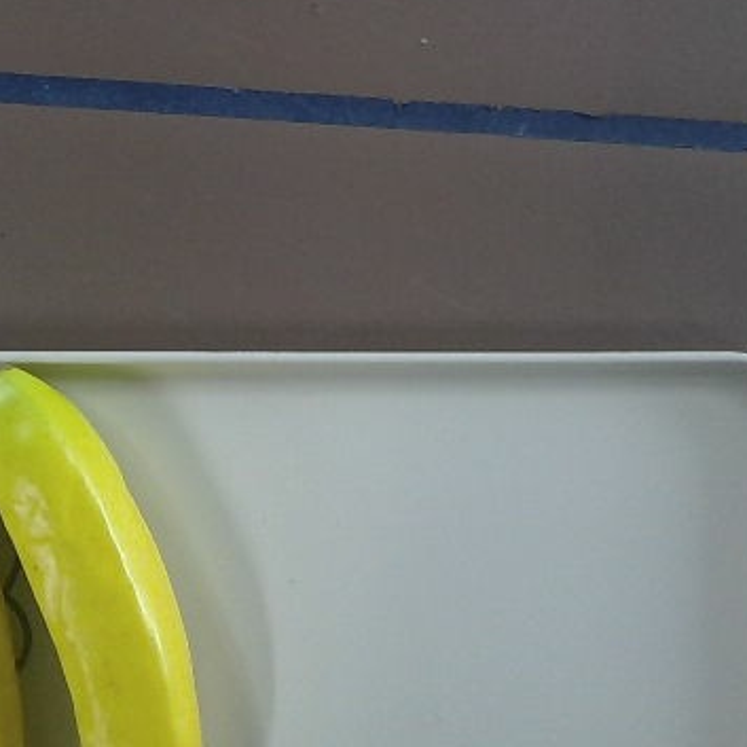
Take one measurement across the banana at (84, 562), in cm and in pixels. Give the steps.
Physical span ≈ 3.7 cm
Endpoints: (31, 581), (153, 539)
Span in the image = √((153 - 31)² + (581 - 539)²) = 129 px
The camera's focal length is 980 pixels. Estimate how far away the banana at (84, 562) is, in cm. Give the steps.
Distance from the camera = focal length · physical span / span in the image = 980 · 3.7 / 129 = 28.1 cm
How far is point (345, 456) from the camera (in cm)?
32.0
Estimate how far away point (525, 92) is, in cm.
32.7
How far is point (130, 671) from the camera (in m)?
0.283
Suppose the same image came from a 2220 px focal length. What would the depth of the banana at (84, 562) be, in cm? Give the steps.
Distance from the camera = focal length · physical span / span in the image = 2220 · 3.7 / 129 = 63.7 cm
